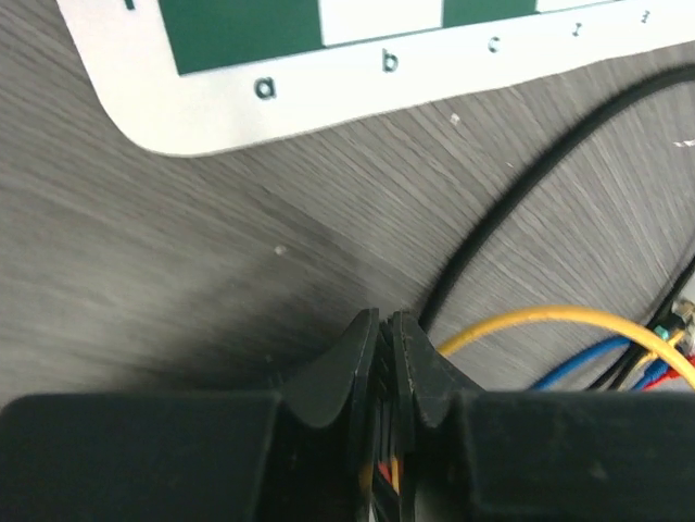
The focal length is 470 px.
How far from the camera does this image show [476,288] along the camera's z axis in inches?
8.30

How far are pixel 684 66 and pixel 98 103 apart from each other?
227 mm

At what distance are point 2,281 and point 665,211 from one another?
0.300 meters

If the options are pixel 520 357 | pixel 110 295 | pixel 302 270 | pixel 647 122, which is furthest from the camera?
pixel 520 357

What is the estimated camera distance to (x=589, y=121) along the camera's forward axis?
0.603ft

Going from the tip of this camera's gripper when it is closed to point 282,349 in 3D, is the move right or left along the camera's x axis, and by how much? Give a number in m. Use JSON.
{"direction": "left", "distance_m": 0.035}

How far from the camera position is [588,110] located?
18.1 centimetres

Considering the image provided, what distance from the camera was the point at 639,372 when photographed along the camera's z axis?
1.154 feet

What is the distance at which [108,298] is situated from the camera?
5.37 inches

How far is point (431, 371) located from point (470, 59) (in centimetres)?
10.2

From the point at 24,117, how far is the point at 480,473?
0.117 meters

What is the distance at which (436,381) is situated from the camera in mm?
86

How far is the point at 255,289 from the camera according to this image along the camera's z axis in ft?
0.514

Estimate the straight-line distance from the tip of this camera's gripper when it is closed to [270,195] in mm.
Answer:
51

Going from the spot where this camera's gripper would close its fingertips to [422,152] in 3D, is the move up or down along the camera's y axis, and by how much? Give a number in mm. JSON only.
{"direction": "up", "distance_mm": 55}

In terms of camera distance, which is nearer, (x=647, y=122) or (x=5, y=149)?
(x=5, y=149)

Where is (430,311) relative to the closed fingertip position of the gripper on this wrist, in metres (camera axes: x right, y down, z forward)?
(0.025, 0.003, 0.051)

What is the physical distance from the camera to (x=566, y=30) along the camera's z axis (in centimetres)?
15.4

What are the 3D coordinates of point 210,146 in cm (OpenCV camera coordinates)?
(-3.5, -3.0, 12.5)

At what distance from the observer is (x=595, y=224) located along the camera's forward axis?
0.228 meters

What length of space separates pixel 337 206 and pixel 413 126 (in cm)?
3.5

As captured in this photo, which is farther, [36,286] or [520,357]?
[520,357]

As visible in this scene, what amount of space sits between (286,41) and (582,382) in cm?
31.4

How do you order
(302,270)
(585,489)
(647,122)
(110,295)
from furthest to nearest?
(647,122) > (302,270) > (110,295) > (585,489)

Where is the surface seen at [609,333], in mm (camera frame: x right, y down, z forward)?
(181, 50, 306)

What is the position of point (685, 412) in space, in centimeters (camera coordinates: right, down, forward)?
(2.4, 1.1, 3.1)
